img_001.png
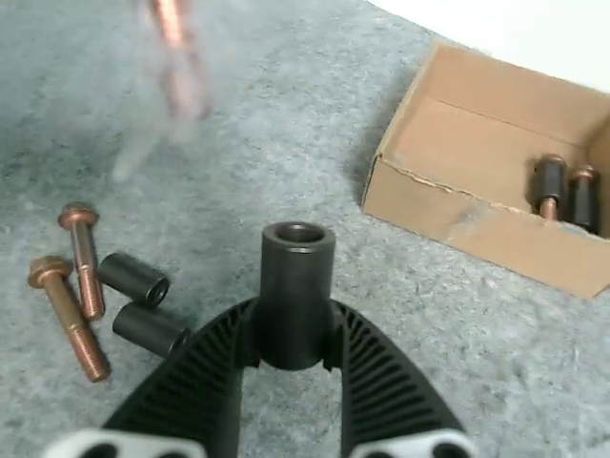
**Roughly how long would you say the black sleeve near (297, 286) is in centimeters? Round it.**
Somewhere around 4 centimetres.

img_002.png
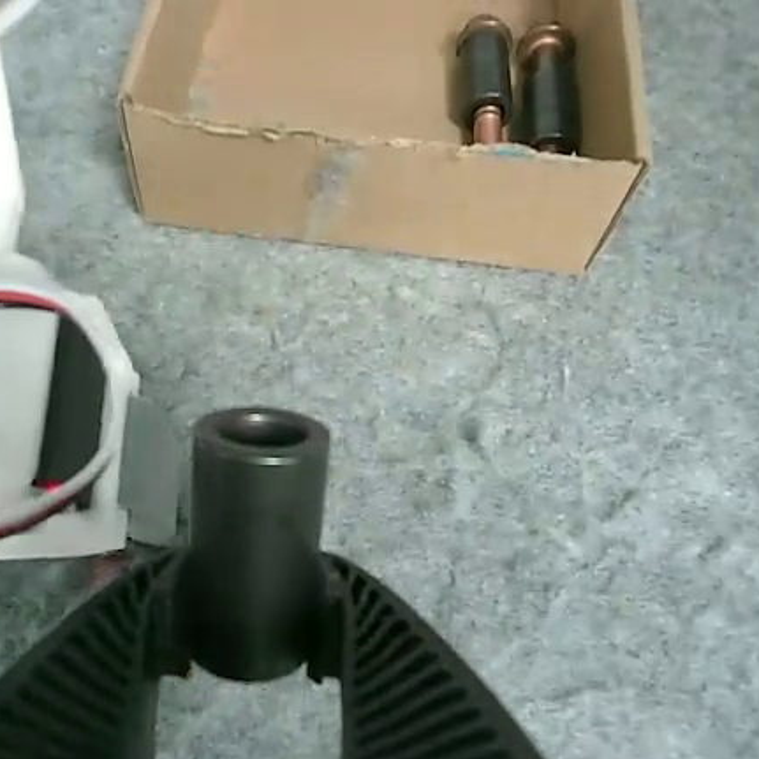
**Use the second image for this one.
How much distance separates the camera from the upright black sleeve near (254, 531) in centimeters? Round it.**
Somewhere near 10 centimetres.

